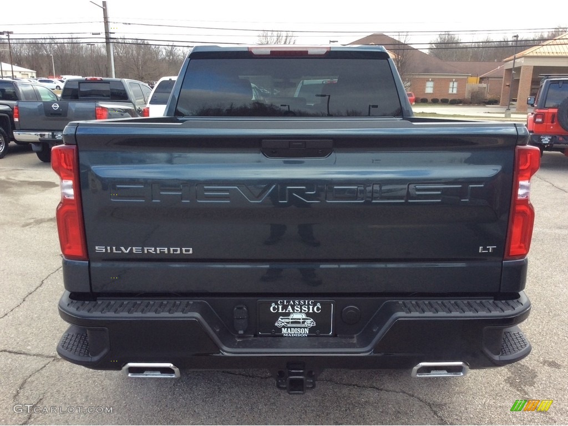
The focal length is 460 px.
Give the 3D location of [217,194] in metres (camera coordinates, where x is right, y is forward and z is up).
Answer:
(-0.30, 2.08, 0.08)

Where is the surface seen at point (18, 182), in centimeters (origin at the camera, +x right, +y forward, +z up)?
(-548, 939, 62)

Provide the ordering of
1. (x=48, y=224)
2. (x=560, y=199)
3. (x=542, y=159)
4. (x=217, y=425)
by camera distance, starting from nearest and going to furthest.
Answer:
(x=217, y=425)
(x=48, y=224)
(x=560, y=199)
(x=542, y=159)

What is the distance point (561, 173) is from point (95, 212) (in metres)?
11.7

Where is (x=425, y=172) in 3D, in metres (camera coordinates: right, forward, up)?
(0.65, 2.07, 0.18)

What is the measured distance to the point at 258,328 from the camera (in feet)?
7.50

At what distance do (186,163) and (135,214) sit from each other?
13.5 inches

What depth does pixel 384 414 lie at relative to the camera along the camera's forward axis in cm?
273

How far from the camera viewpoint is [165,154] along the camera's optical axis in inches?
82.0

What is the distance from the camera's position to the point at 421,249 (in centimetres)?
216

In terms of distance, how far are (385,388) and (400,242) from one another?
1.32m

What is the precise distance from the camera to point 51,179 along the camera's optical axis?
31.9 feet

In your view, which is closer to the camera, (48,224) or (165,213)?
(165,213)

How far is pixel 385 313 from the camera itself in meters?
2.23

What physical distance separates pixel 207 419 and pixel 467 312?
5.26 ft

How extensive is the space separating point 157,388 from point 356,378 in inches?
52.4

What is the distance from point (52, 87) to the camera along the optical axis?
1661 inches

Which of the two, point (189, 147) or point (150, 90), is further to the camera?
point (150, 90)

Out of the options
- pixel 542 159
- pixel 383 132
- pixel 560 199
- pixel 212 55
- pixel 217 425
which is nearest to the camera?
pixel 383 132

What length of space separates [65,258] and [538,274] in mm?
4674

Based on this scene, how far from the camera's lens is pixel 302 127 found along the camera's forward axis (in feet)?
7.09

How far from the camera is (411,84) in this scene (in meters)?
60.8

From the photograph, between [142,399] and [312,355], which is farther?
[142,399]
